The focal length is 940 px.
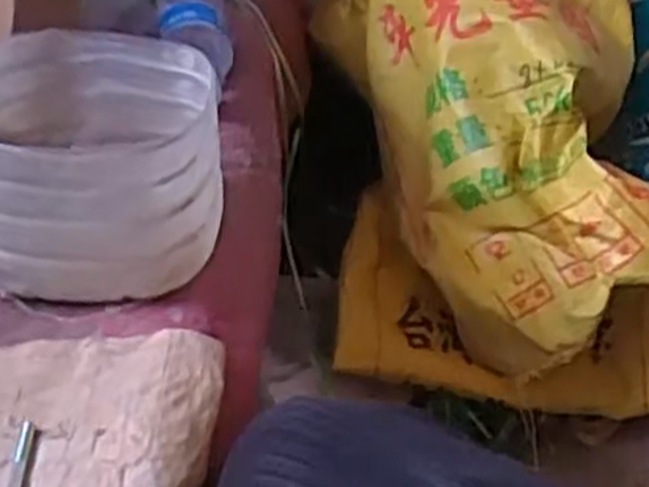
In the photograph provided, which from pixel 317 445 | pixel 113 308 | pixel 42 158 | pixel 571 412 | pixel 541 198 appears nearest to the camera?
pixel 317 445

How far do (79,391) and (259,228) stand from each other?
0.20 metres

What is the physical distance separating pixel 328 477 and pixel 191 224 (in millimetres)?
197

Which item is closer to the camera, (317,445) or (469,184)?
(317,445)

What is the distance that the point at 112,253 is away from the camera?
575 millimetres

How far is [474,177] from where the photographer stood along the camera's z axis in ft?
3.10

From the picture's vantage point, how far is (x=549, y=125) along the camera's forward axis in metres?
0.90

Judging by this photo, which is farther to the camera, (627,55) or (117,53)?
(627,55)

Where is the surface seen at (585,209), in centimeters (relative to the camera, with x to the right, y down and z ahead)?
(25.1, -3.2, 88.8)

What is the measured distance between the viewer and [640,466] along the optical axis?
41.00 inches

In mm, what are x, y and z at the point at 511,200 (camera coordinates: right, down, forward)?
(188, -43, 930)

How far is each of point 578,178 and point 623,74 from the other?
23.6cm

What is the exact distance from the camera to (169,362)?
1.835ft

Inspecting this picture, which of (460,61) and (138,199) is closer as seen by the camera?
(138,199)

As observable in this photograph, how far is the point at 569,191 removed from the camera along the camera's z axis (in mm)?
895

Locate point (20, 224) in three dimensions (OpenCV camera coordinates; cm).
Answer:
(-17.3, -1.2, 55.8)

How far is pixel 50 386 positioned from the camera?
55.1cm

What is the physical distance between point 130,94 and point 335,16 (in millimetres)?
494

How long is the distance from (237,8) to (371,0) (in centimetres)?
18.4

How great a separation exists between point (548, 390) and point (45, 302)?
58.0 centimetres

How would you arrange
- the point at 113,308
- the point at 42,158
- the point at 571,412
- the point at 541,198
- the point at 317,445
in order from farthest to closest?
the point at 571,412 → the point at 541,198 → the point at 113,308 → the point at 42,158 → the point at 317,445

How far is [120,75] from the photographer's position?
25.79 inches

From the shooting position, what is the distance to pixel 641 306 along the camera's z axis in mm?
1019
